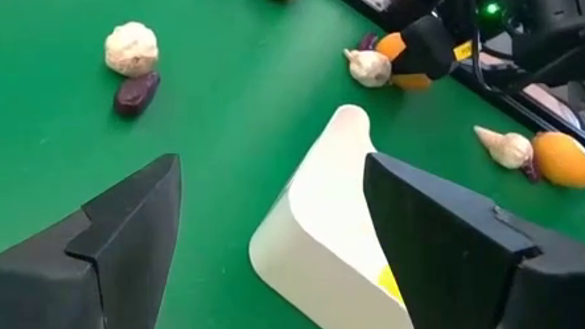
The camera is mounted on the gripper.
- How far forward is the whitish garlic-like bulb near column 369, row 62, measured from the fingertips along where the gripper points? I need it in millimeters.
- around 386 millimeters
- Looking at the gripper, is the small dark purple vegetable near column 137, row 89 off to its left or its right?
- left
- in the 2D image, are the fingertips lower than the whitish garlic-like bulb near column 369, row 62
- yes
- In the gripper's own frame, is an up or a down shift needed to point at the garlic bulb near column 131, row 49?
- down
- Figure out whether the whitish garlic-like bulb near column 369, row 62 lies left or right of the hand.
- right
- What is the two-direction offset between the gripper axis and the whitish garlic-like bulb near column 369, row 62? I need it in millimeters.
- right: 145 millimeters, down: 68 millimeters
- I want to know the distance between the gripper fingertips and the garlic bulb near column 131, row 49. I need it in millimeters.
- around 269 millimeters
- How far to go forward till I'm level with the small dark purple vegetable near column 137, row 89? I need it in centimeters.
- around 23.2 centimeters
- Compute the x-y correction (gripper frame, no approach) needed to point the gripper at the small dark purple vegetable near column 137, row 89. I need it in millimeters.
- left: 88 millimeters, down: 51 millimeters
